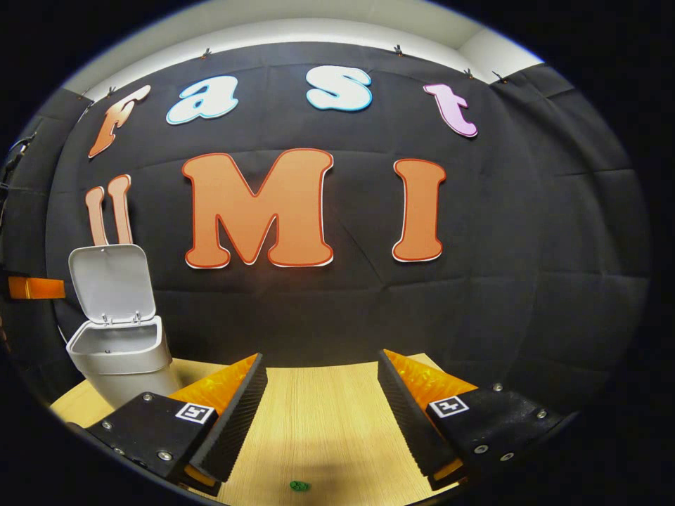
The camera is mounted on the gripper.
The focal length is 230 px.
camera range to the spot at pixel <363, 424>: 34 centimeters
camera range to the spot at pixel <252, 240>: 49 centimeters
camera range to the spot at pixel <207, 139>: 42 centimeters
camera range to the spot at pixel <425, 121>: 52 centimeters
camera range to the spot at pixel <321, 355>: 57 centimeters
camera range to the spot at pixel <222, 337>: 52 centimeters
